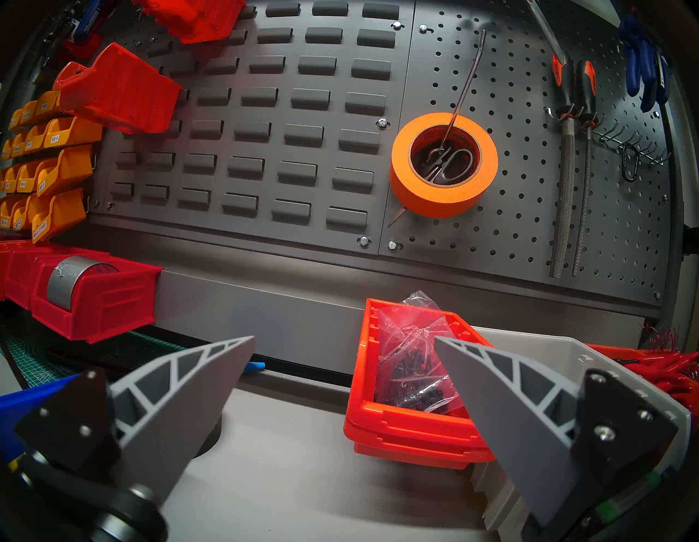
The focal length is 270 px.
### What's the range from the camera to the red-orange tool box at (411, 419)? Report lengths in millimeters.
154 millimeters

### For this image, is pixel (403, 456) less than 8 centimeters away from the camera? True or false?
False

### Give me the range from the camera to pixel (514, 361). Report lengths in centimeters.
7.4 centimeters

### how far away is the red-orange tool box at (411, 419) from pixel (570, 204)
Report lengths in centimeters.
30.7 centimeters

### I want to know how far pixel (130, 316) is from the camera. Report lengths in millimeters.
301 millimeters

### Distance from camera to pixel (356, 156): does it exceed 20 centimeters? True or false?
True

